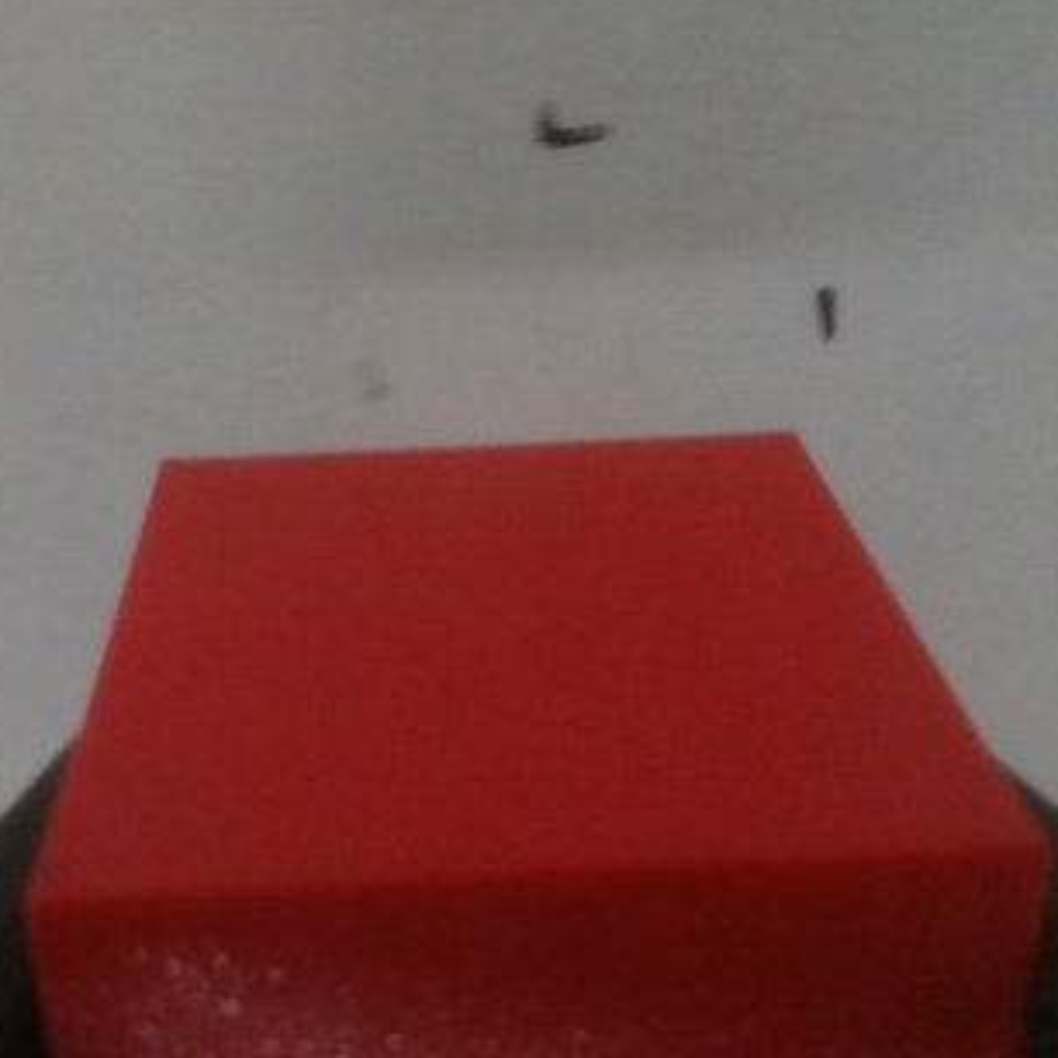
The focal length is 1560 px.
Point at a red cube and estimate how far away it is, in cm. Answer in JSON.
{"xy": [537, 786], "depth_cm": 8.3}
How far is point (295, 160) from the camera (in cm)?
16.6
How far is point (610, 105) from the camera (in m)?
0.165
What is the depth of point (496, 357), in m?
0.172
